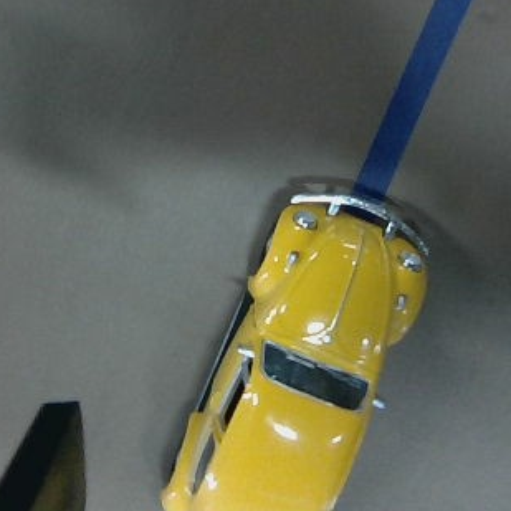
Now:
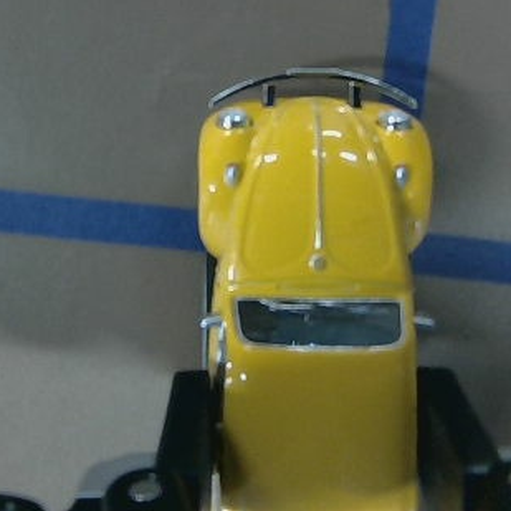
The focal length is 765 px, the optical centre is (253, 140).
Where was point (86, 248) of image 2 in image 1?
out of view
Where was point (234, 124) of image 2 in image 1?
moved
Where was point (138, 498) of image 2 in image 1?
on the gripper
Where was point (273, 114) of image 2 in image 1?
moved
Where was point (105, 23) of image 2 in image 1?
out of view
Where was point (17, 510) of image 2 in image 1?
on the gripper
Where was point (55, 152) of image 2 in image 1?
out of view
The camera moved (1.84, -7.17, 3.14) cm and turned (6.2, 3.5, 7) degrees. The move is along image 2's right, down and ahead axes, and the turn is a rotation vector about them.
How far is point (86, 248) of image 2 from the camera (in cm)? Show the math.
In image 1: out of view, so can't triangulate
Depth by eye ≈ 17.9 cm
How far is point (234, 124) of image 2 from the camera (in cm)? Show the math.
In image 1: it moved, so can't triangulate
Depth by eye ≈ 15.6 cm
